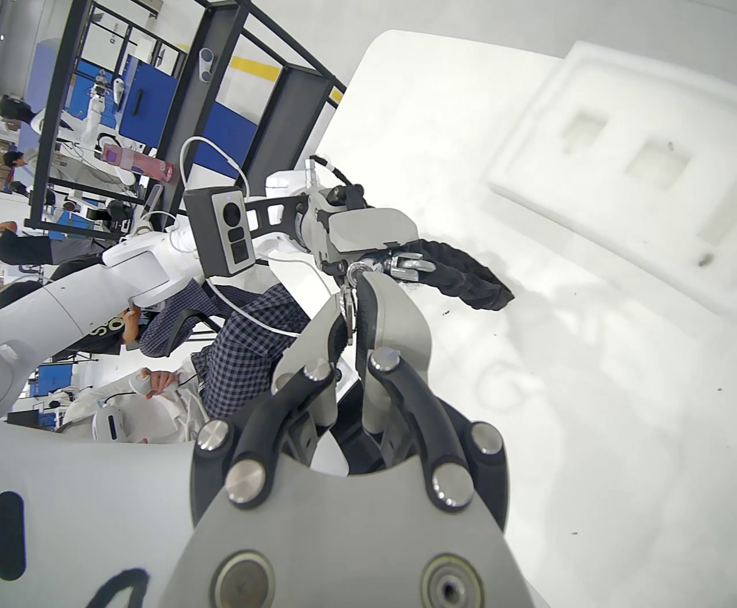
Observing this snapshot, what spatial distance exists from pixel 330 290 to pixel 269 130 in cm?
95.5

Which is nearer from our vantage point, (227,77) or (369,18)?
(369,18)

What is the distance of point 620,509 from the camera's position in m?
0.289

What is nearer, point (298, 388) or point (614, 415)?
point (298, 388)

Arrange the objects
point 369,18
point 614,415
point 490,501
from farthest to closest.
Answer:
1. point 369,18
2. point 614,415
3. point 490,501

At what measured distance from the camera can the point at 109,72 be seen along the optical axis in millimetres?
2936

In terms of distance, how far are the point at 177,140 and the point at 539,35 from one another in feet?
4.448

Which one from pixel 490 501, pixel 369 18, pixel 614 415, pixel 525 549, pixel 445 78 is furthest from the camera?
pixel 369 18

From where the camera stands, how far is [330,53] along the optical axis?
1568mm

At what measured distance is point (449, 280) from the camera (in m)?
0.185

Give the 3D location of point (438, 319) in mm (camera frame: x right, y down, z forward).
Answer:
(131, 44, 452)

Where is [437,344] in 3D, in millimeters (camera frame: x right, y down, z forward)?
(128, 83, 449)

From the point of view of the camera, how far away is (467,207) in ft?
1.413

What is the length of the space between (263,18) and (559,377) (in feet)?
3.581

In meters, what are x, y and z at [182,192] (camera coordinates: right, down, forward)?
(-0.580, -0.335, 0.891)

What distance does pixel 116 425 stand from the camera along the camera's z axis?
2.438 feet

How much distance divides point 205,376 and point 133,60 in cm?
173.8

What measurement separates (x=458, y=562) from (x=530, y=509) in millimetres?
446

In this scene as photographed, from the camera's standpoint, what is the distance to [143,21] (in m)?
3.352

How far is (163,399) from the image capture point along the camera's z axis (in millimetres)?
855

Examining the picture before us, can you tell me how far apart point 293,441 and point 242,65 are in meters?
2.921

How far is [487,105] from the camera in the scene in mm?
414

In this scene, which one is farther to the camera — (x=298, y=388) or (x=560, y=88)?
(x=560, y=88)
